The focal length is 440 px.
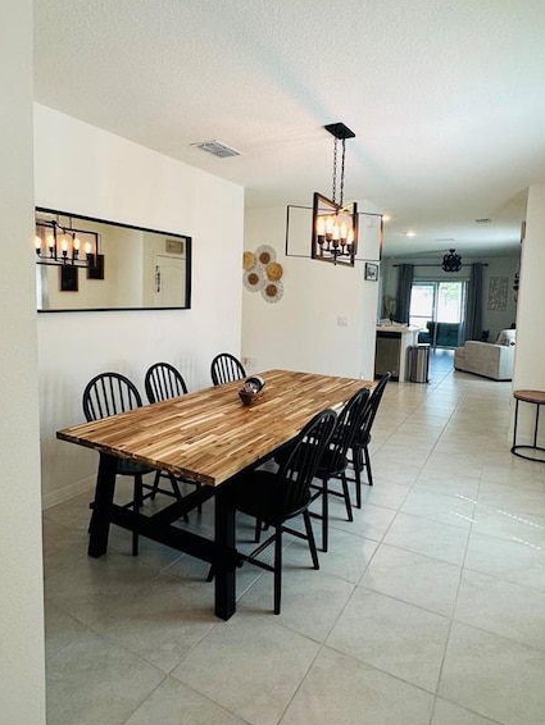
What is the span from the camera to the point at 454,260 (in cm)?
954

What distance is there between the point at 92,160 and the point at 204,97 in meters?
1.00

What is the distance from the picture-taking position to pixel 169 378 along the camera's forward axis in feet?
12.2

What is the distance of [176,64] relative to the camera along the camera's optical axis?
7.08ft

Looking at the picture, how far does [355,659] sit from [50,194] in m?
3.05

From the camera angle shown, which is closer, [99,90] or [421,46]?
[421,46]

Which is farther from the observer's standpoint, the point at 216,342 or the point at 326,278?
the point at 326,278

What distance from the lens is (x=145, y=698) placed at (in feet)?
5.45

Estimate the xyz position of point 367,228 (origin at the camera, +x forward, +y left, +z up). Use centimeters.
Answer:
(569, -125, 179)

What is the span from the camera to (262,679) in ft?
5.78

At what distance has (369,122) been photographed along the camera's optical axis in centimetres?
286

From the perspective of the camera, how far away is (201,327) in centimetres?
433

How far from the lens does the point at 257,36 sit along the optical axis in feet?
6.25

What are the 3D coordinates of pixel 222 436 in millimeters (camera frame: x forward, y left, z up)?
(2292, 260, -367)

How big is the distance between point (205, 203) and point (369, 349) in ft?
10.9

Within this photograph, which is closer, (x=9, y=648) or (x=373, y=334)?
(x=9, y=648)

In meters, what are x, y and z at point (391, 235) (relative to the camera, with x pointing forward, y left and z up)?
(7.94, -2.18, 2.38)

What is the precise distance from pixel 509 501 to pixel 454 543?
35.8 inches

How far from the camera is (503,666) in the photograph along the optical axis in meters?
1.88

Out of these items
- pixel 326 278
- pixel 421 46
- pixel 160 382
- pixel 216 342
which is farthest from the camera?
pixel 326 278

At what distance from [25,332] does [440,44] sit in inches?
83.6

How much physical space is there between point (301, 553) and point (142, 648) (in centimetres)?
103

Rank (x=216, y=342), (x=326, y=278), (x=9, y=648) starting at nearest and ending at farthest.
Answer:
(x=9, y=648) < (x=216, y=342) < (x=326, y=278)
